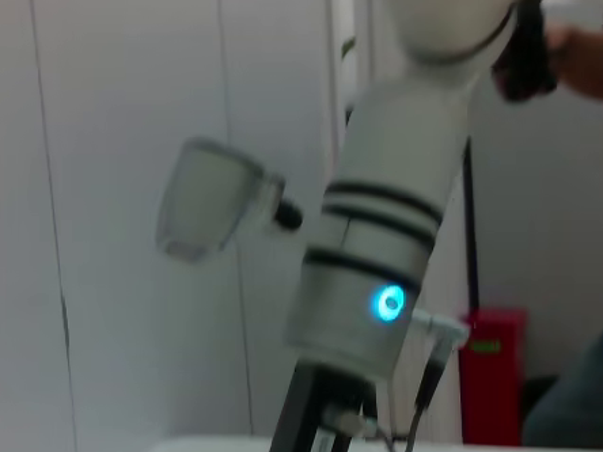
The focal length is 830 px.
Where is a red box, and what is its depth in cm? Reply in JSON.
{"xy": [492, 357], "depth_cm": 282.9}
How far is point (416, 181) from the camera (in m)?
0.36
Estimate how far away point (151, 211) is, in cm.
88.4
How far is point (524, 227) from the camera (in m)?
3.09
